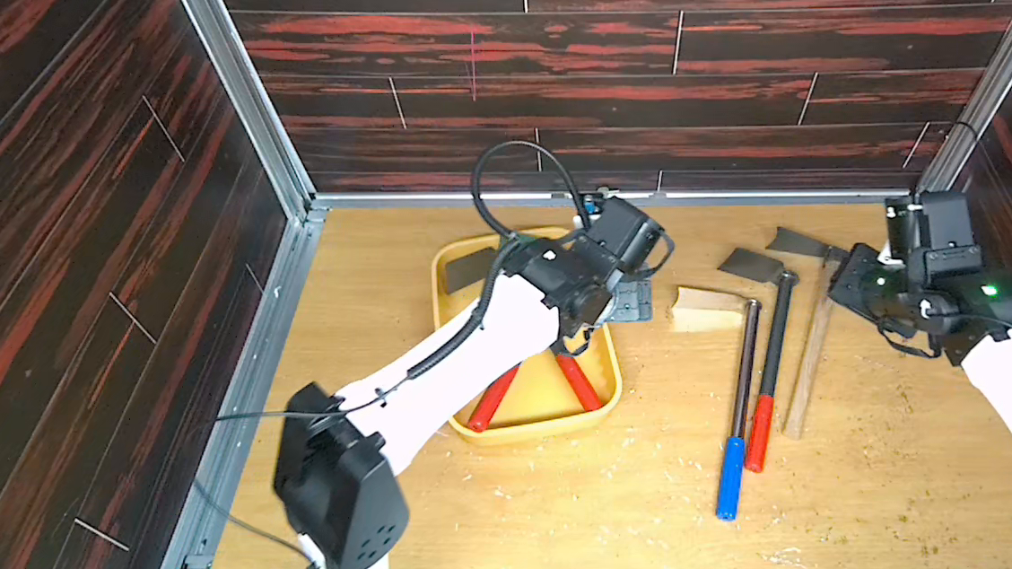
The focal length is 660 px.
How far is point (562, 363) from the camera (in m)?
0.964
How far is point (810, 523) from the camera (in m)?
0.863
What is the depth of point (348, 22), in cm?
97.6
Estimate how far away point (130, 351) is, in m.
0.808
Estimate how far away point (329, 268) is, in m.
1.149
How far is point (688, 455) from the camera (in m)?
0.919
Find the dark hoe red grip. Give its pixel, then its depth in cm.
(757, 264), 110.2 cm
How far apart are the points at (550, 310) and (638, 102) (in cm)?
64.2
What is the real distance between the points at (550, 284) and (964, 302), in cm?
33.0
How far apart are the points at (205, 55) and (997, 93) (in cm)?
122.7
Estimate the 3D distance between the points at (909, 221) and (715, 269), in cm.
52.7
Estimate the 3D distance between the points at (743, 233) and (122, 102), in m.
0.930
